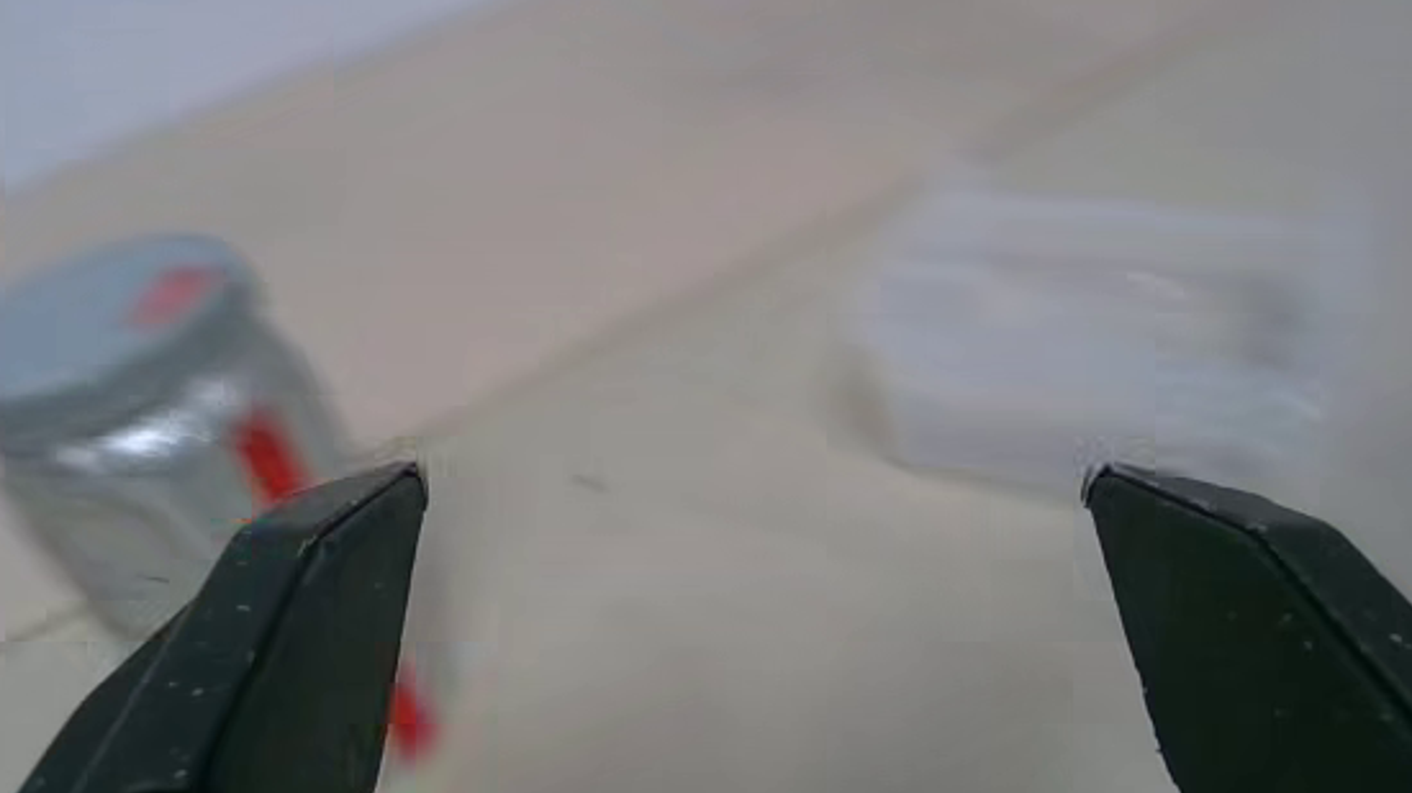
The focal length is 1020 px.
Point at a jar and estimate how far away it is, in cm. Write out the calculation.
Pixel: (150, 437)
Endpoints: (11, 504), (263, 315)
Size in pixels = √((263 − 11)² + (504 − 315)²) = 315 px
Physical size ≈ 5.0 cm
Distance from the camera = focal length × physical size / size in pixels = 1020 × 5.0 / 315 = 16.2 cm
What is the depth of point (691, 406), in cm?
28.1
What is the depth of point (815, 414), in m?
0.267
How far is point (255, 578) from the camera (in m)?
0.072
